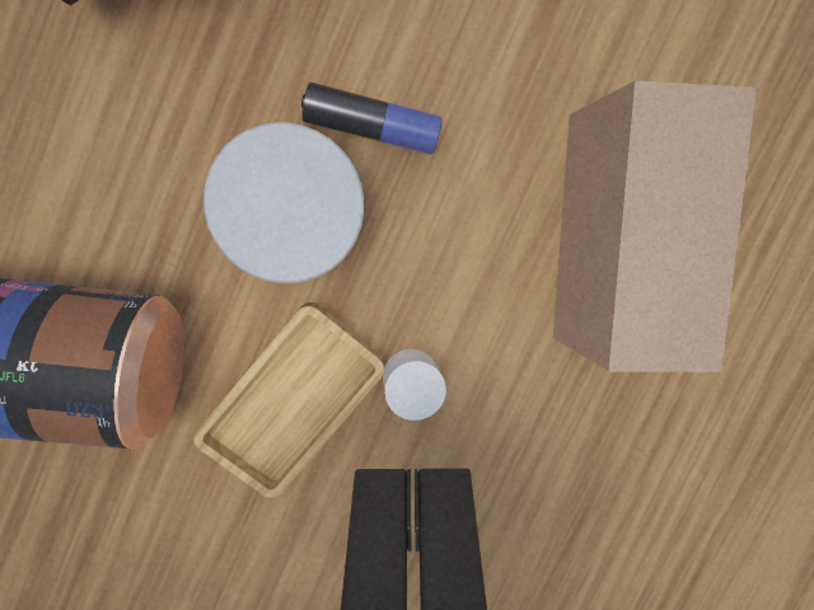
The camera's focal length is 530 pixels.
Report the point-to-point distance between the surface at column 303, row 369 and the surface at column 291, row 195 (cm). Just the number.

7

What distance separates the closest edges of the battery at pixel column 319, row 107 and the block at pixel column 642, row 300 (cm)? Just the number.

5

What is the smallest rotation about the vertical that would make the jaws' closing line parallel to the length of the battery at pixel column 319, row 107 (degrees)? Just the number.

14

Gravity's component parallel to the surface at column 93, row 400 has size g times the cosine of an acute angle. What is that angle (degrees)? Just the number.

85

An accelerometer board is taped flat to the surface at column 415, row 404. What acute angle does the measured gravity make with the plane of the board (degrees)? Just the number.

90

